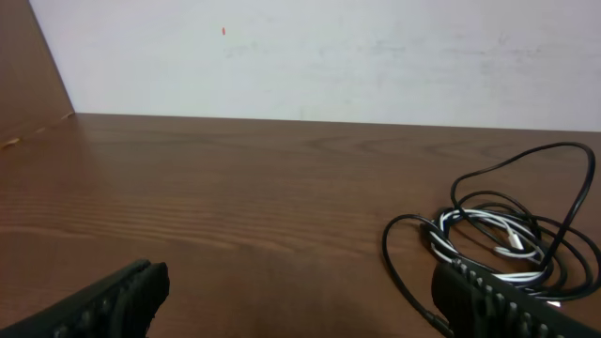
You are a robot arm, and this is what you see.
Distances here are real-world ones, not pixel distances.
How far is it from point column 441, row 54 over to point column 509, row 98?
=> Just about 15.9 cm.
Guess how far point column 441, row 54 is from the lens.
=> 53.3 cm.
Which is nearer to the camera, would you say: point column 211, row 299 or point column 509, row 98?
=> Point column 211, row 299 is nearer the lens.
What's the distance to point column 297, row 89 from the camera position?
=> Looks like 58.4 cm.
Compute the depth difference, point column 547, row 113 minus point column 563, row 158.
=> The gap is 7.9 cm.
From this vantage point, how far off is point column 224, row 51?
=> The camera is 55.6 cm from point column 224, row 51.
